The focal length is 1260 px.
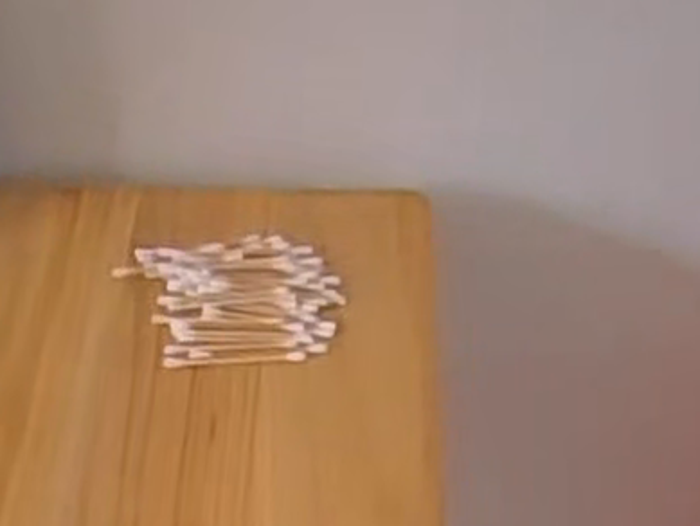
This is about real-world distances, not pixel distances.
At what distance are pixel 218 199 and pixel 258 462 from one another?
194 mm

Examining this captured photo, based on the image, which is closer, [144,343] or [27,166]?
[144,343]

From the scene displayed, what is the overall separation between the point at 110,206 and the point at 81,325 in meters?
0.086

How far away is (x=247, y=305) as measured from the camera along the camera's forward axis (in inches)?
26.89

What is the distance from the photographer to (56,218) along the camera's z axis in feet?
2.440

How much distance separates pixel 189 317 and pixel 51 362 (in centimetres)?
8.3

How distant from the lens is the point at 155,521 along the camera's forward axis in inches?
23.92

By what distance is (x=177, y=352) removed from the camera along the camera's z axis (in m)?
0.665

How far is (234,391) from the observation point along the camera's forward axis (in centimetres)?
65.3

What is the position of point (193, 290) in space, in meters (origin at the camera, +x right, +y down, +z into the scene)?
(-0.085, 0.015, 0.689)

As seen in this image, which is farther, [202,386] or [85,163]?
[85,163]

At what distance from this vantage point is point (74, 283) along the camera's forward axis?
2.324ft

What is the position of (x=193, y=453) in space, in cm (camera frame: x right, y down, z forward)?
(-7.7, 9.4, 63.1)

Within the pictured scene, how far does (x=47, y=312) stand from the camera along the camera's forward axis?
0.707m

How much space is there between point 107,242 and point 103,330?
2.97 inches

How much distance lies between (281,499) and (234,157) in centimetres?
31.8

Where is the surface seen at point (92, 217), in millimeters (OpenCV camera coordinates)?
(-153, -27, 752)

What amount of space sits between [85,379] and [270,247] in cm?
12.4

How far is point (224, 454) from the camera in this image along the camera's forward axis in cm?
62.5

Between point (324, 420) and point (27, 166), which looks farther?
point (27, 166)

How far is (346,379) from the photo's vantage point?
0.657 metres
